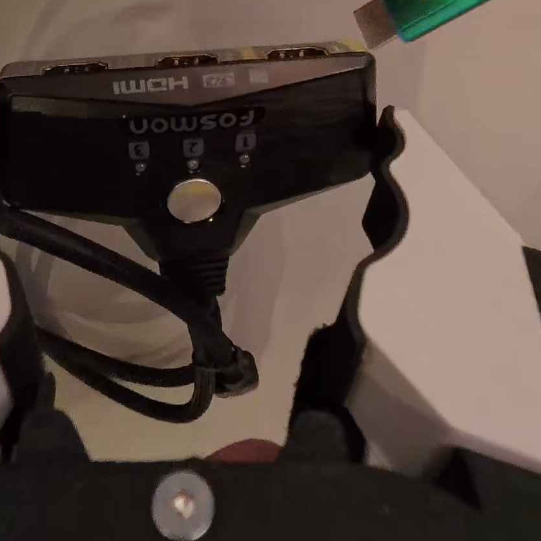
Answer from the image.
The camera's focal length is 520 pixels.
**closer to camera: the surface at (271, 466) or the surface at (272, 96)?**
the surface at (271, 466)

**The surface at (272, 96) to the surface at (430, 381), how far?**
7.4 centimetres

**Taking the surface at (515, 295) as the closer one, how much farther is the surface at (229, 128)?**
3.5 centimetres

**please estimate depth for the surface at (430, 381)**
7.4 centimetres

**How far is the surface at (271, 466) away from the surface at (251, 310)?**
22.0 centimetres

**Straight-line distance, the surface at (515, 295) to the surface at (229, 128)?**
6.8 centimetres

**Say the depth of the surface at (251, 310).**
28.0 centimetres

